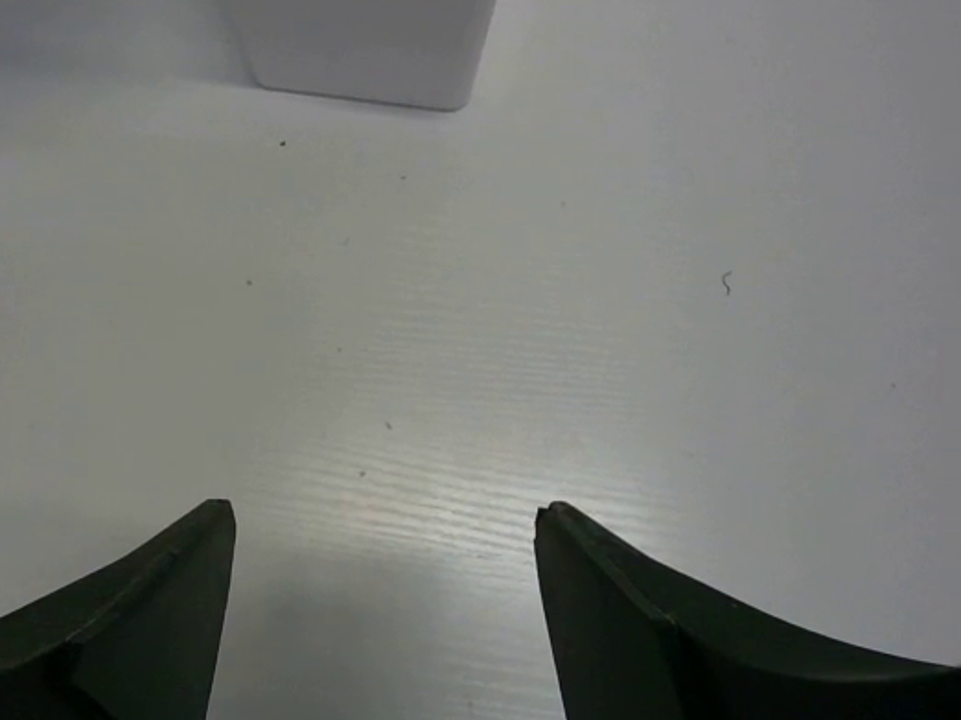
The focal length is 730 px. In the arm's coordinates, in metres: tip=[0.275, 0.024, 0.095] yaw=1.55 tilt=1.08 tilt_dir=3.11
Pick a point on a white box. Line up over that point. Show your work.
White box: at (328, 26)
Where the gripper would land: (380, 543)
Error right in the picture ≈ -0.018 m
Error up in the picture ≈ 0.177 m
Picture right, in the arm's axes = (cos(yaw), sin(yaw)) = (cos(1.55), sin(1.55)) = (0.021, 1.000)
Picture up, in the arm's axes = (-sin(yaw), cos(yaw)) = (-1.000, 0.021)
Move = error right × picture right + error up × picture up = -0.018 × (0.021, 1.000) + 0.177 × (-1.000, 0.021) = (-0.177, -0.014) m
Goal = tip + move = (0.275, 0.024) + (-0.177, -0.014) = (0.098, 0.010) m
Length of the move = √((-0.177)² + (-0.014)²) = 0.178 m
Already lined up (within 0.02 m)? 0.178 ≥ 0.02, so no
